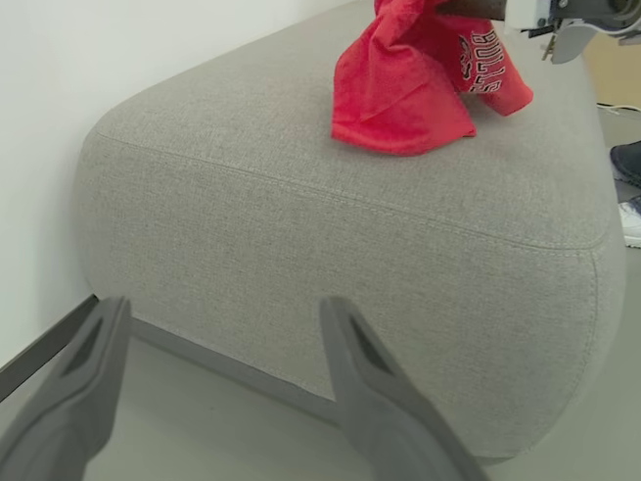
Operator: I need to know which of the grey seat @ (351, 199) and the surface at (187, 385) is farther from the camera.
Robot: The surface at (187, 385).
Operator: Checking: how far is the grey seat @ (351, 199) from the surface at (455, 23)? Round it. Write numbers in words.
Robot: Sixteen centimetres.
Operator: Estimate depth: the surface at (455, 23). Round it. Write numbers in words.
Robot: Forty-one centimetres.
